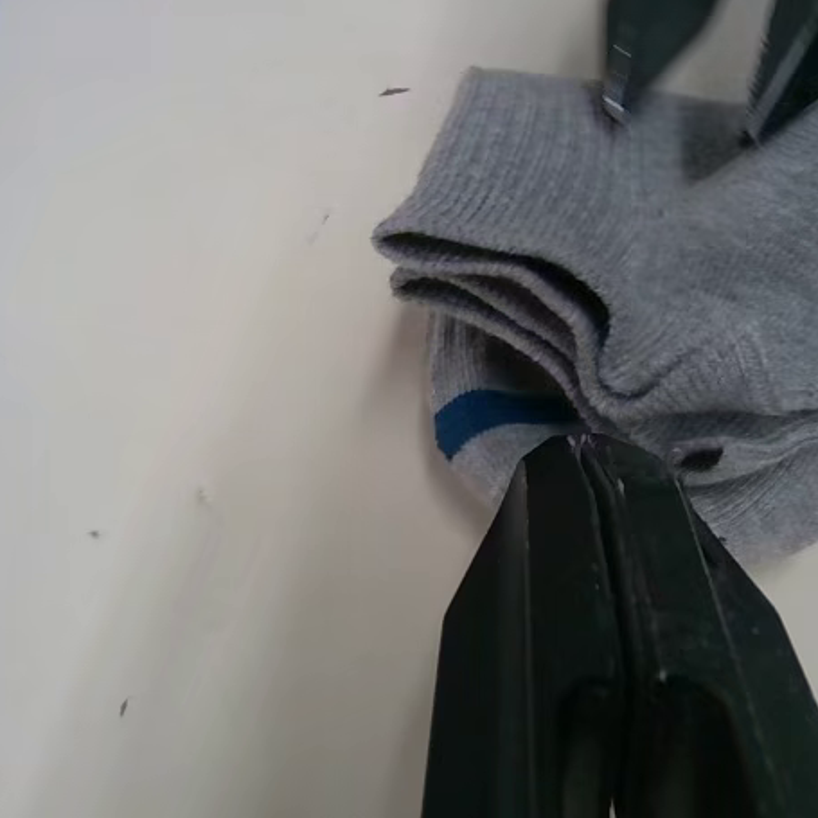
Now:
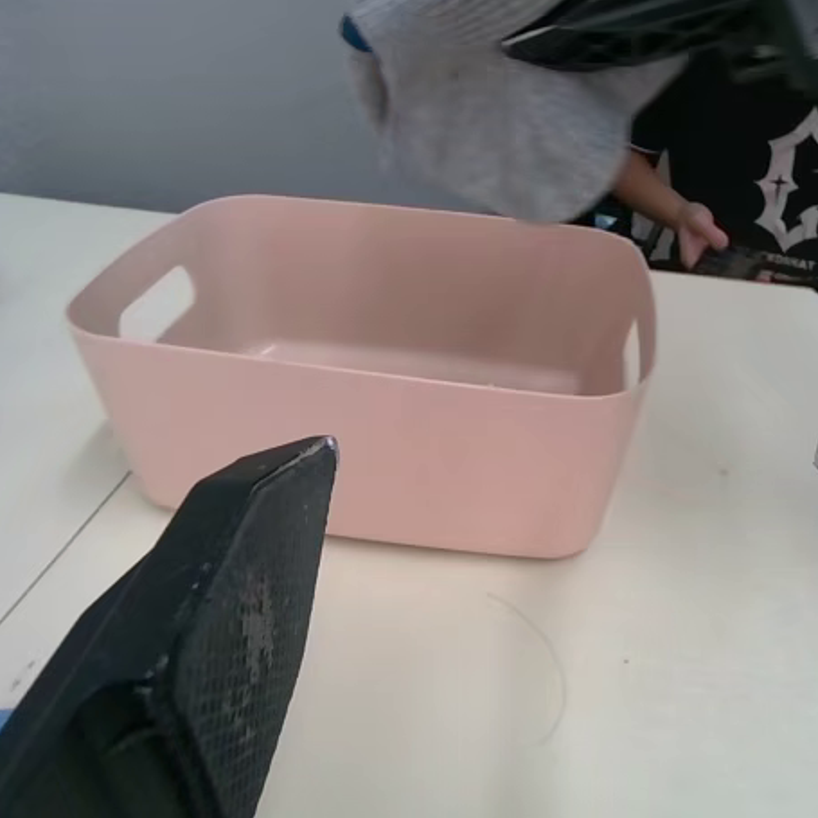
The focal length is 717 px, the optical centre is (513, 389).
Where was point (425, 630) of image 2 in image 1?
out of view
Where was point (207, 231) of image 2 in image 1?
out of view
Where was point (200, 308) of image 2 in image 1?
out of view
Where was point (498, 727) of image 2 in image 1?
out of view
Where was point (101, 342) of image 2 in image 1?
out of view
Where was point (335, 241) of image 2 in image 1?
out of view
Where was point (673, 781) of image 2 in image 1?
out of view
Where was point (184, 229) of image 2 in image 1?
out of view
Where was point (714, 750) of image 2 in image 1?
out of view
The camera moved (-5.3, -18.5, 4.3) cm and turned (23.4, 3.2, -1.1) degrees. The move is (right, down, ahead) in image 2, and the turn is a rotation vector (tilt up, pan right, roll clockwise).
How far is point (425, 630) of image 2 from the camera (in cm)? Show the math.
In image 1: out of view, so can't triangulate
Depth by eye ≈ 27.6 cm
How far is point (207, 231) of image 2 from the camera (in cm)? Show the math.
In image 1: out of view, so can't triangulate
Depth by eye ≈ 37.4 cm
